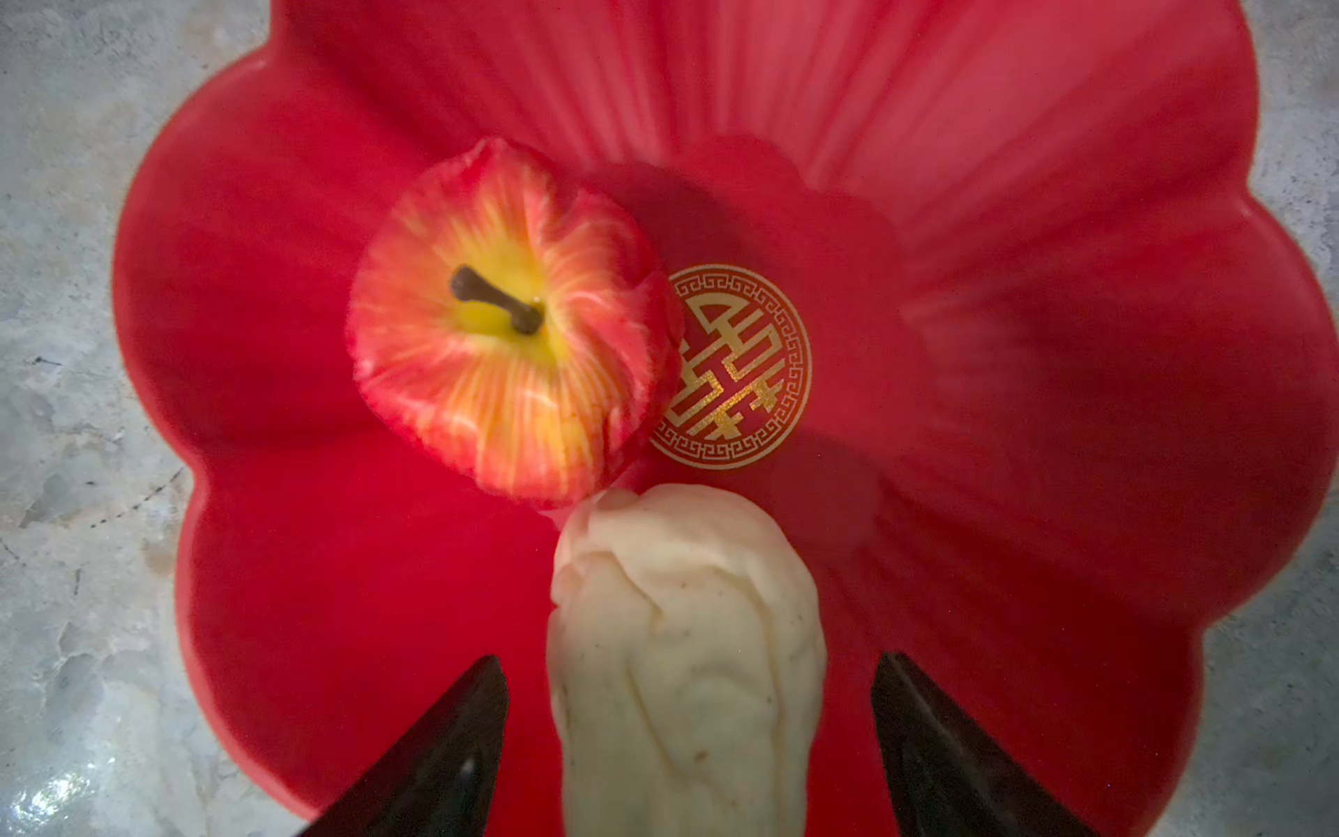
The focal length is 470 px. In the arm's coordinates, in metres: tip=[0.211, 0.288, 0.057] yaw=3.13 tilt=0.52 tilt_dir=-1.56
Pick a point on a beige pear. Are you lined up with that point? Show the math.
Beige pear: at (674, 580)
Where the gripper would land: (683, 680)
Error right in the picture ≈ -0.001 m
Error up in the picture ≈ 0.021 m
Picture right, in the arm's axes = (cos(yaw), sin(yaw)) = (cos(3.13), sin(3.13)) = (-1.000, 0.012)
Picture up, in the arm's axes = (-sin(yaw), cos(yaw)) = (-0.012, -1.000)
Move = error right * picture right + error up * picture up = -0.001 * (-1.000, 0.012) + 0.021 * (-0.012, -1.000) = (0.001, -0.021) m
New position = tip + move = (0.211, 0.288) + (0.001, -0.021) = (0.212, 0.267) m
Distance to move = sqrt(0.001^2 + (-0.021)^2) = 0.021 m
Lined up (within 0.02 m)? 0.021 >= 0.02, so no
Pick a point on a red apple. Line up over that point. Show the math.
Red apple: at (508, 325)
Where the gripper would land: (683, 680)
Error right in the picture ≈ -0.030 m
Error up in the picture ≈ 0.064 m
Picture right, in the arm's axes = (cos(yaw), sin(yaw)) = (cos(3.13), sin(3.13)) = (-1.000, 0.012)
Picture up, in the arm's axes = (-sin(yaw), cos(yaw)) = (-0.012, -1.000)
Move = error right * picture right + error up * picture up = -0.030 * (-1.000, 0.012) + 0.064 * (-0.012, -1.000) = (0.029, -0.064) m
New position = tip + move = (0.211, 0.288) + (0.029, -0.064) = (0.240, 0.224) m
Distance to move = sqrt(0.029^2 + (-0.064)^2) = 0.070 m
Lined up before moving (within 0.02 m)? 0.070 >= 0.02, so no
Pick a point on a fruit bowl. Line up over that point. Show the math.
Fruit bowl: at (1015, 217)
Where the gripper would land: (683, 680)
Error right in the picture ≈ 0.092 m
Error up in the picture ≈ 0.102 m
Picture right, in the arm's axes = (cos(yaw), sin(yaw)) = (cos(3.13), sin(3.13)) = (-1.000, 0.012)
Picture up, in the arm's axes = (-sin(yaw), cos(yaw)) = (-0.012, -1.000)
Move = error right * picture right + error up * picture up = 0.092 * (-1.000, 0.012) + 0.102 * (-0.012, -1.000) = (-0.093, -0.101) m
New position = tip + move = (0.211, 0.288) + (-0.093, -0.101) = (0.118, 0.187) m
Distance to move = sqrt((-0.093)^2 + (-0.101)^2) = 0.137 m
Lined up before moving (within 0.02 m)? 0.137 >= 0.02, so no
